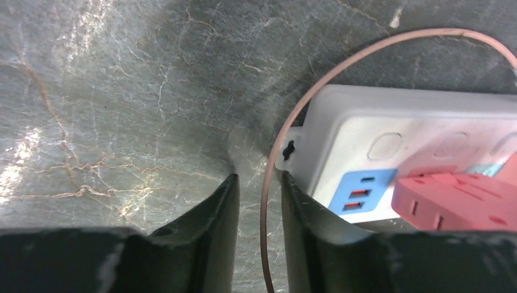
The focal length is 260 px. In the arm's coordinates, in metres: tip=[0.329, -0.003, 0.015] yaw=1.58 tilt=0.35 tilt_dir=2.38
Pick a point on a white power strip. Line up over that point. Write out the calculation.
White power strip: pixel (379, 134)
Where the gripper would land: (256, 171)
Offset right in the image: about 0.054 m
Offset up in the image: about 0.035 m
Image right, in the arm's axes = (cos(yaw), sin(yaw)) = (cos(1.58), sin(1.58)) = (-0.009, 1.000)
Image up, in the arm's axes = (-sin(yaw), cos(yaw)) = (-1.000, -0.009)
Move = offset right * image right + offset up * image up = 0.054 * (-0.009, 1.000) + 0.035 * (-1.000, -0.009) = (-0.035, 0.054) m
New position = tip + move = (0.329, -0.003) + (-0.035, 0.054) = (0.294, 0.051) m
Length of the move = sqrt((-0.035)^2 + 0.054^2) = 0.064 m
Lined up to begin with (within 0.02 m)? 0.064 >= 0.02, so no
